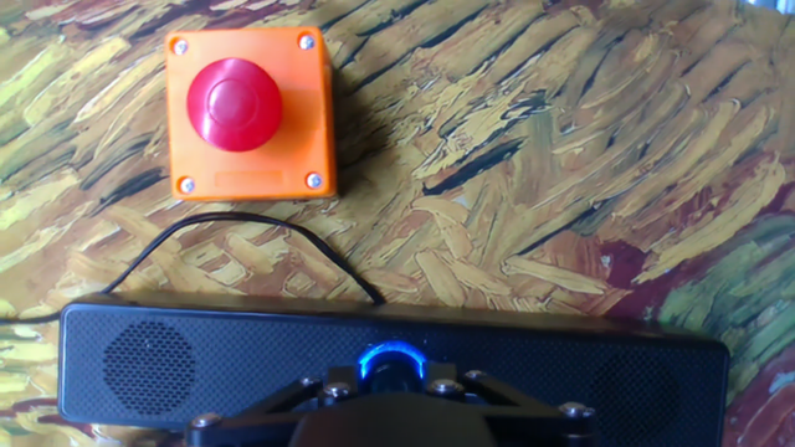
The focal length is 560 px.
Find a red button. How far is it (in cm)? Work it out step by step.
Position in the image: (232, 92)
Edges: (188, 104), (281, 104)
Apparent span = 281 - 188 = 93 px
True span ≈ 3.9 cm
Depth = focal length · true span / apparent span = 560 · 3.9 / 93 = 23.5 cm
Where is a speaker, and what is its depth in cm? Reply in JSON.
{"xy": [175, 355], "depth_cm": 26.8}
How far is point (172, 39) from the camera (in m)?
0.26
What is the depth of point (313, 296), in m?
0.32
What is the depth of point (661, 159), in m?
0.32
